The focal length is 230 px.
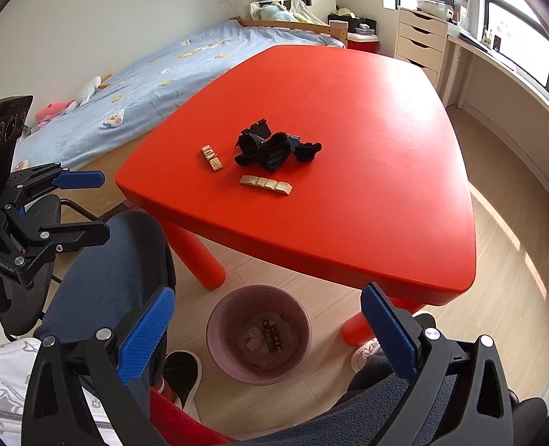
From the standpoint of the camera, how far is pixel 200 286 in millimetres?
681

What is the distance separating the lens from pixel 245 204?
23.7 cm

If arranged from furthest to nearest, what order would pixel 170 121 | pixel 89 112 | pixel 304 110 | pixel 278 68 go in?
pixel 89 112, pixel 278 68, pixel 170 121, pixel 304 110

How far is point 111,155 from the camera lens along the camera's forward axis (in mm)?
583

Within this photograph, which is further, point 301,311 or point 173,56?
point 173,56

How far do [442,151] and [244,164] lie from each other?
11.49 inches

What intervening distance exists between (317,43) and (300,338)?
1.10 meters

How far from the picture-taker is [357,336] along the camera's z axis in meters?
0.47

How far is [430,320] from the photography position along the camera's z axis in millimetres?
512

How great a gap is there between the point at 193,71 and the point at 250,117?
0.64 metres

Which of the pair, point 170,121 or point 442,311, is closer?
point 170,121

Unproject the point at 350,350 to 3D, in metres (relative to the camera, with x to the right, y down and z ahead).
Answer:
(0.213, 0.350, 0.531)

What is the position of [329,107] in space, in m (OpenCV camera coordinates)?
(0.093, -0.192, 0.335)

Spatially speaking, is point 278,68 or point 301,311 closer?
point 301,311

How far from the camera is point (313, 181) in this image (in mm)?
245

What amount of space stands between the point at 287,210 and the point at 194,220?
4.01 inches

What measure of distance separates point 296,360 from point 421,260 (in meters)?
0.33

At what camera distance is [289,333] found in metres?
0.56

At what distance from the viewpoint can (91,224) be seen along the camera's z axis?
0.371 ft

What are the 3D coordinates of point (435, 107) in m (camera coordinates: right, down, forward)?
(0.330, -0.233, 0.332)

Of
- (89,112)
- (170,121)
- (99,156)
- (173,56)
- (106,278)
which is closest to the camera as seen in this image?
(106,278)

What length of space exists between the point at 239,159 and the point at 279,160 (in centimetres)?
4.8

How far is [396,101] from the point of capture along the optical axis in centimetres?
34.3
